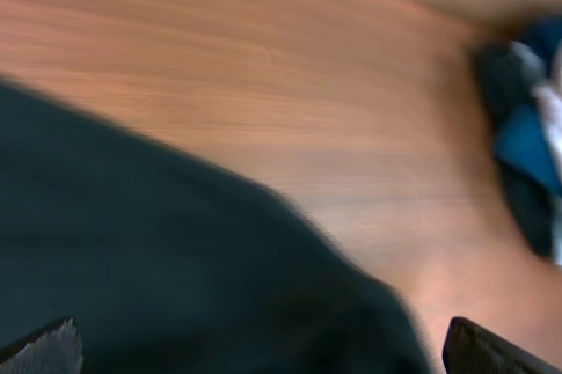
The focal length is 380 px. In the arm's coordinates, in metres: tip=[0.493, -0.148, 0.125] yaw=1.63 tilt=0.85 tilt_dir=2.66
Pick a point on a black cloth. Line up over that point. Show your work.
Black cloth: at (103, 248)
Going straight down, the gripper lands at: (139, 311)
Gap right in the image: about -0.022 m
Gap up in the image: about 0.033 m
Image right, in the arm's axes = (cos(yaw), sin(yaw)) = (cos(1.63), sin(1.63)) = (-0.059, 0.998)
Image up, in the arm's axes = (-sin(yaw), cos(yaw)) = (-0.998, -0.059)
Move = gap right * image right + gap up * image up = -0.022 * (-0.059, 0.998) + 0.033 * (-0.998, -0.059) = (-0.032, -0.024) m
New position = tip + move = (0.493, -0.148) + (-0.032, -0.024) = (0.461, -0.172) m
Length of the move = sqrt((-0.032)^2 + (-0.024)^2) = 0.040 m
Lined up already (within 0.02 m)? 0.040 >= 0.02, so no
